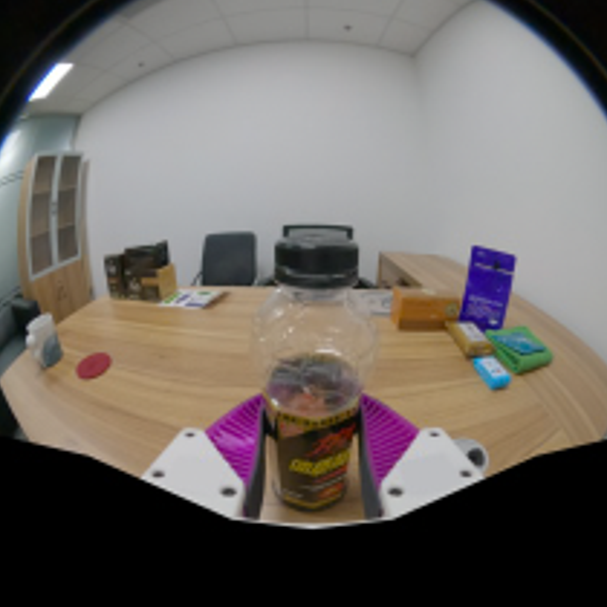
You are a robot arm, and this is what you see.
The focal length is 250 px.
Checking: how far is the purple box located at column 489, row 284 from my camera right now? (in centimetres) Roughly 46.5 cm
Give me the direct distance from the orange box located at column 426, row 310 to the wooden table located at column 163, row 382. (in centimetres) Roughly 52.3 cm
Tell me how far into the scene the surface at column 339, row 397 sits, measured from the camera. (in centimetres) Roughly 10.1 cm
